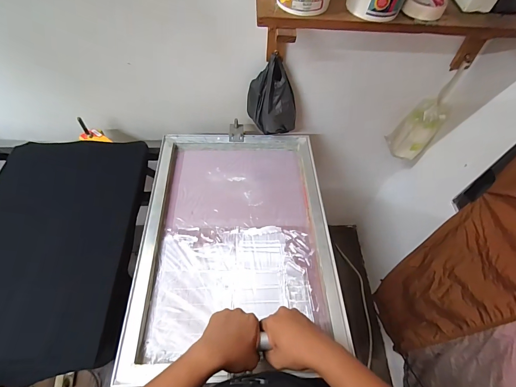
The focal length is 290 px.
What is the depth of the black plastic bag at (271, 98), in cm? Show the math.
Endpoints: (274, 52), (284, 133)
Physical size ≈ 24.3 cm
Apparent size = √((284 - 274)² + (133 - 52)²) = 82 px
Depth = focal length · physical size / apparent size = 290 · 24.3 / 82 = 85.9 cm
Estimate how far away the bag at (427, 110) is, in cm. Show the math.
Endpoints: (470, 64), (389, 150)
Physical size ≈ 40.3 cm
Apparent size = √((470 - 389)² + (150 - 64)²) = 118 px
Depth = focal length · physical size / apparent size = 290 · 40.3 / 118 = 99.0 cm
